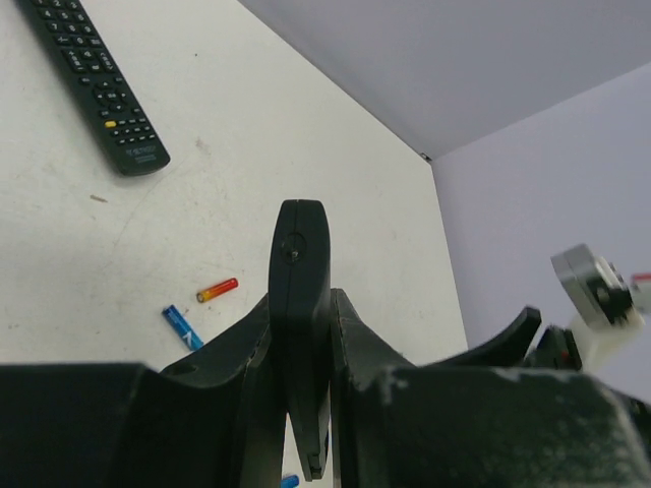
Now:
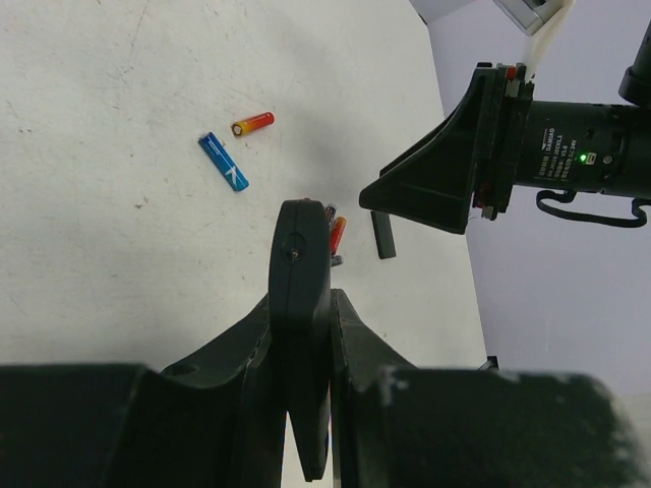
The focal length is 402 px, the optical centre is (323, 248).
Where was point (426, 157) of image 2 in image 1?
hidden
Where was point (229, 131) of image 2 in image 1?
[194, 298]
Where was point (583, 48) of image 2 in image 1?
[572, 185]
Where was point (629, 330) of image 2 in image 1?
out of view
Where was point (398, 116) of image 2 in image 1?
[386, 254]
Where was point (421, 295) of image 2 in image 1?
hidden
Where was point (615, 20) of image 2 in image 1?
[598, 163]
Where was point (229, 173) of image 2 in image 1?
[185, 337]
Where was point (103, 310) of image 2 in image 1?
hidden
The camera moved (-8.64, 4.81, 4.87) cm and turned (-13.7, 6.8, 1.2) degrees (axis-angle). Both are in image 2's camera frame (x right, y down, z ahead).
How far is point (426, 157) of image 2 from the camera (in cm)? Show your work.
In image 1: hidden, so can't triangulate
Depth by eye ≈ 26.2 cm
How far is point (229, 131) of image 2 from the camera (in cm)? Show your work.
In image 1: (194, 298)
Lens distortion: small
With the camera's turn undone = (194, 298) rotated by (13.7, -6.8, -1.2) degrees = (139, 205)
Parallax in x = 139 - 229 = -90 px
Pixels from centre = 139 - 323 = -184 px
Depth = (focal length × move right - pixels from centre × move ahead) / parallax = (402 × (-8.64) - (-184) × 4.87) / (-90) = (-3473.28 - (-896.08)) / (-90) = -2577.2 / (-90) = 28.6 cm
